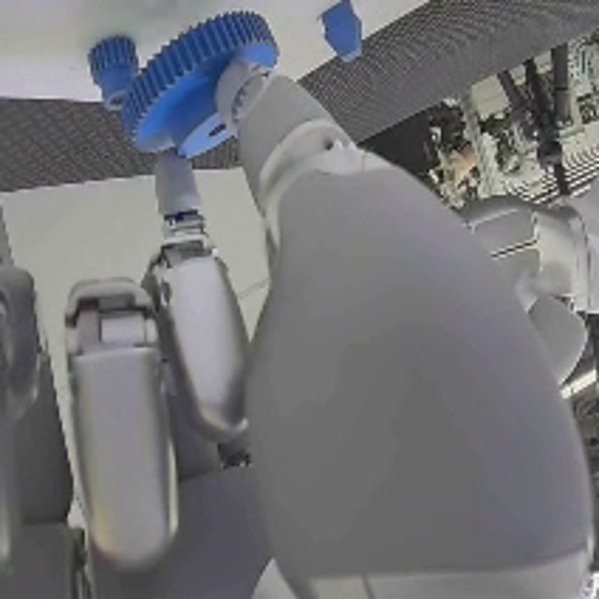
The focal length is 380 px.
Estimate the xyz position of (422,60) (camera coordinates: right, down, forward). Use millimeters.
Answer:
(132, -198, 359)

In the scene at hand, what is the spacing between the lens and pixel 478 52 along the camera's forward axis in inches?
15.12

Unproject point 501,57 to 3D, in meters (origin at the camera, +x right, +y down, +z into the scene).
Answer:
(0.279, -0.254, 0.434)

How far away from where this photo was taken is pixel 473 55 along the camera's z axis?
0.394 metres

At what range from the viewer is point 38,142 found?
20.9cm

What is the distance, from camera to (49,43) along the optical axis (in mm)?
126

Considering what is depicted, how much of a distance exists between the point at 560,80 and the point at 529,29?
0.287 meters

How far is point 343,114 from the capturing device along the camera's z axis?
1.494 ft

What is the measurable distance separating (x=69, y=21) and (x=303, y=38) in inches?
5.80

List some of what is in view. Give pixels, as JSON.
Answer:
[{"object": "gear", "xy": [202, 89]}]

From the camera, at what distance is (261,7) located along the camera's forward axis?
170 millimetres

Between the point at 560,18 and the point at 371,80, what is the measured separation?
25.6cm

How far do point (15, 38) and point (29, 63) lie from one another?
0.021 metres

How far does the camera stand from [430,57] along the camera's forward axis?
355mm

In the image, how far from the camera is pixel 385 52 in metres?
0.306
